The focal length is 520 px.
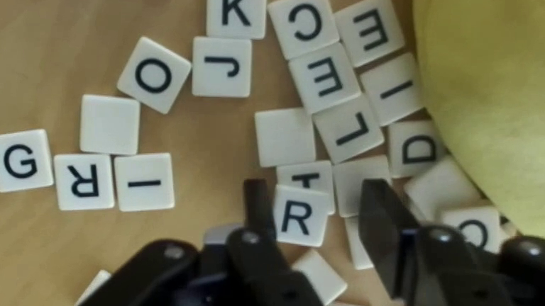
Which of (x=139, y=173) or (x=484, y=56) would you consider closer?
(x=484, y=56)

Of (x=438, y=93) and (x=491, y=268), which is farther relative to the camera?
(x=438, y=93)

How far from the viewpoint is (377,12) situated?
170 millimetres

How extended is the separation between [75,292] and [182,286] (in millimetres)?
89

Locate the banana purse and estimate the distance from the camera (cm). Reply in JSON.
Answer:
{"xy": [512, 67], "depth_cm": 14.2}

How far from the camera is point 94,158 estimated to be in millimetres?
170

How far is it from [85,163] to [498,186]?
0.13 m

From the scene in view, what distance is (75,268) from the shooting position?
17.9 cm

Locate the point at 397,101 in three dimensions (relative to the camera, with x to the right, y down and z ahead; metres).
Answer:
(0.041, -0.017, 0.176)

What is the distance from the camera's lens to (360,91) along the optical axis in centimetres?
17.2

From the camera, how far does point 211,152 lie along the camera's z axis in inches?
6.95

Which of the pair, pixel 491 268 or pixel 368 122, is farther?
pixel 368 122

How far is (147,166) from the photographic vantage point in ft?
0.56

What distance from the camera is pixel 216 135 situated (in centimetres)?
17.5

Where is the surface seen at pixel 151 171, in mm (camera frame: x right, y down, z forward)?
(-41, 6, 173)

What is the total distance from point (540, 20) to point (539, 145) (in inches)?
1.47

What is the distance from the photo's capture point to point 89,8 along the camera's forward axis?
0.16m

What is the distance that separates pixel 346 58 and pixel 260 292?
97 mm
